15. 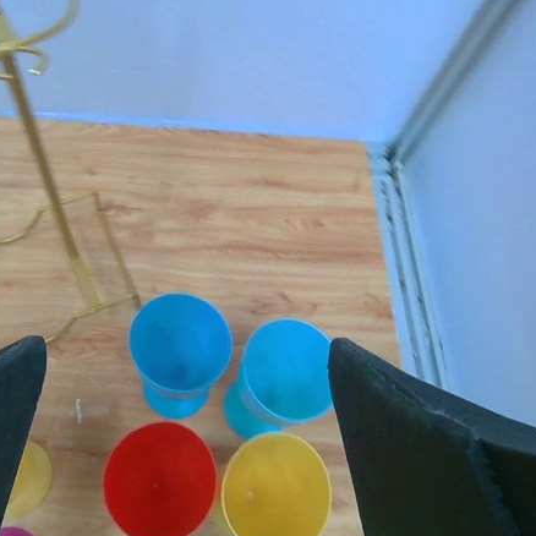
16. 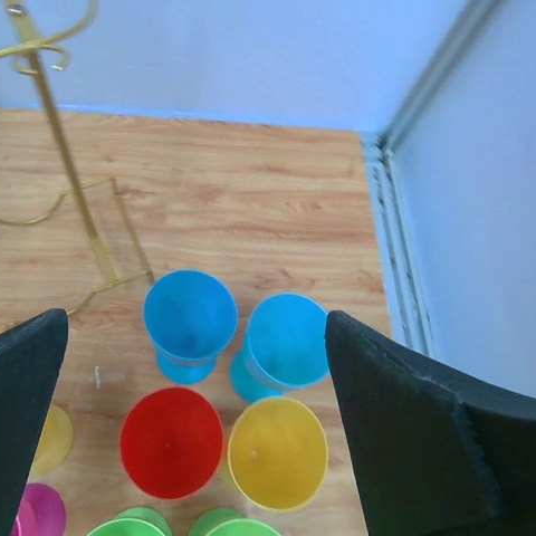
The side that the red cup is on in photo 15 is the left.
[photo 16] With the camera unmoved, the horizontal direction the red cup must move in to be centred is right.
